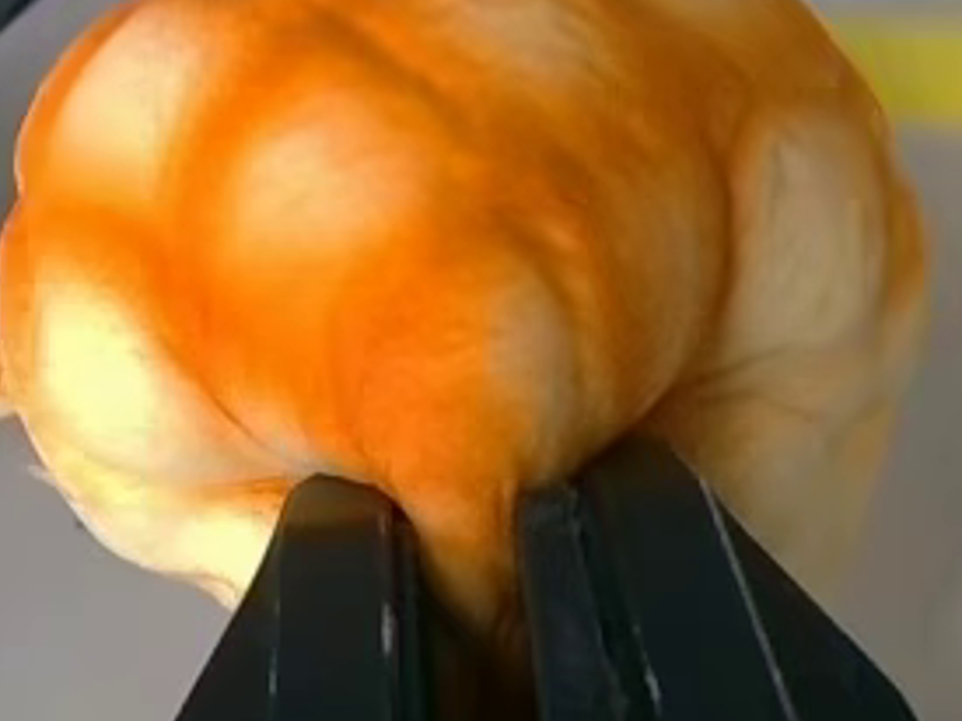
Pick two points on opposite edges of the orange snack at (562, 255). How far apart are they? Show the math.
Real span ≈ 7.0 cm
Edges: (6, 225), (928, 275)
Span in pixels = √((928 − 6)² + (275 − 225)²) = 923 px
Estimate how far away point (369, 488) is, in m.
0.080
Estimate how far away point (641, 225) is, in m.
0.081
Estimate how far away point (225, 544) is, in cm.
9.3
